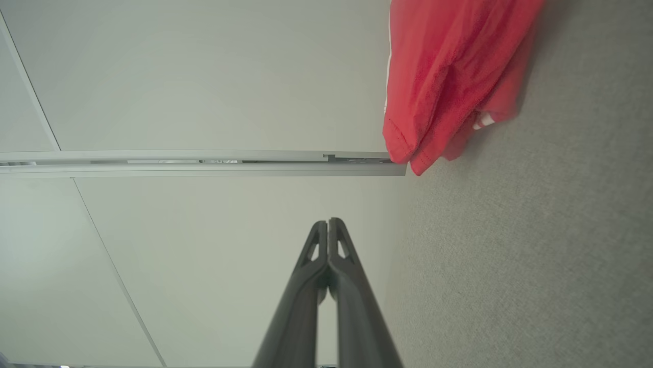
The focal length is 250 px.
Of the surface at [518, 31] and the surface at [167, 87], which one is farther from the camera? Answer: surface at [167, 87]
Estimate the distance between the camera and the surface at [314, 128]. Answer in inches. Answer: 26.2
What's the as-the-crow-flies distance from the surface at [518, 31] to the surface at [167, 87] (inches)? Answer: 26.1
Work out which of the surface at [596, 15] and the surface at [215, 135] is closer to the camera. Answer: surface at [596, 15]
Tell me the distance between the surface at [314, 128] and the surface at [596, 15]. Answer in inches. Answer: 22.8
